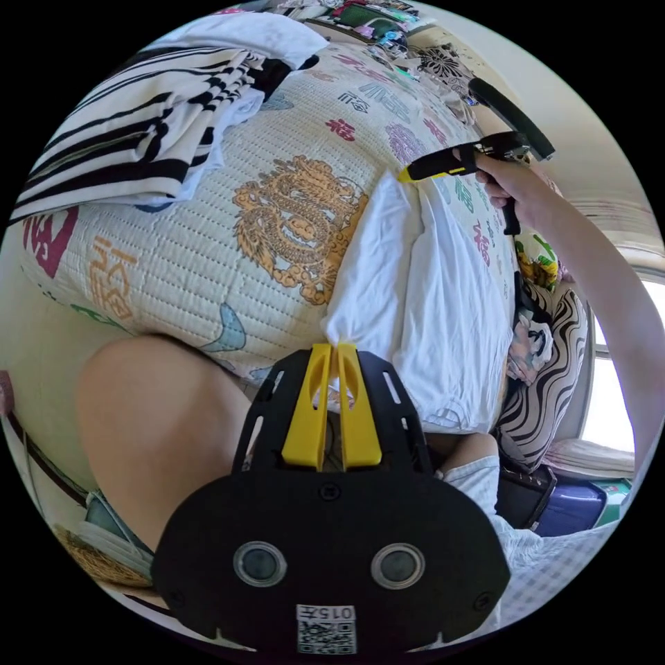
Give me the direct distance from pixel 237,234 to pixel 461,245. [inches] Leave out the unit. 18.4
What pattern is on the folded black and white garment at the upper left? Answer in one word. Stripes
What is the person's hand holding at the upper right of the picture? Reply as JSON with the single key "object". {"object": "hand-held gripper"}
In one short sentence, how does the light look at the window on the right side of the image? The window is very bright and washed out to white.
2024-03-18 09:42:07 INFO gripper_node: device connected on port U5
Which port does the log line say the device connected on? Port U5
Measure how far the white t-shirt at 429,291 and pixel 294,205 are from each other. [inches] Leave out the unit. 9.1
